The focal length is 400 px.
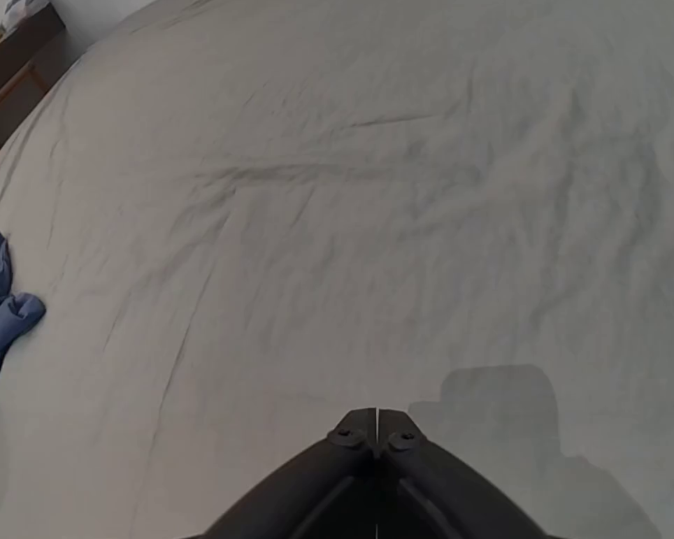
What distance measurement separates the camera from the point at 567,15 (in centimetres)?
32.9

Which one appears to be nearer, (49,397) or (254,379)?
(254,379)

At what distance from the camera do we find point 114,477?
215 mm

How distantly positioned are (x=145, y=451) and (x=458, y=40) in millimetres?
445

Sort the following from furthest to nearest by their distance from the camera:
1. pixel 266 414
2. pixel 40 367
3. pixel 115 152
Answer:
pixel 115 152
pixel 40 367
pixel 266 414

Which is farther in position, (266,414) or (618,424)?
(266,414)

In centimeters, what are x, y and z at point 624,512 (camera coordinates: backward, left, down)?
(-12.3, -12.2, 11.1)

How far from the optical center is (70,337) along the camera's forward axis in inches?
11.76

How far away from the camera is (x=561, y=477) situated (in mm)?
144

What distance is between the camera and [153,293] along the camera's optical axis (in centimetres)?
28.9

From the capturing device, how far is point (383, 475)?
0.088m

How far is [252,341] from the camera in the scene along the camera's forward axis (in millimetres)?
237

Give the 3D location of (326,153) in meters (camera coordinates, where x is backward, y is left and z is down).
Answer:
(-0.309, 0.009, -0.093)

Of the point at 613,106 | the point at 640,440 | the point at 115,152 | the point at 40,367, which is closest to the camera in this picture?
the point at 640,440

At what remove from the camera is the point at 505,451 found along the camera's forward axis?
0.523ft

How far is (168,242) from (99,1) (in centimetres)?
151.8

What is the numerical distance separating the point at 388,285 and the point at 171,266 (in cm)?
17.5

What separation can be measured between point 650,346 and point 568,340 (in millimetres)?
45

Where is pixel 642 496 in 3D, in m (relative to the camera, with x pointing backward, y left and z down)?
(-0.123, -0.132, 0.105)

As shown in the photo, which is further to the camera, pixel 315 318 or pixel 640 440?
pixel 315 318

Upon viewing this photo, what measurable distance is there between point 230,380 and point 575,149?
27.2 cm

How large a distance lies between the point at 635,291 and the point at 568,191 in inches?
3.10

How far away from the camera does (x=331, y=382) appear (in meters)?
0.207
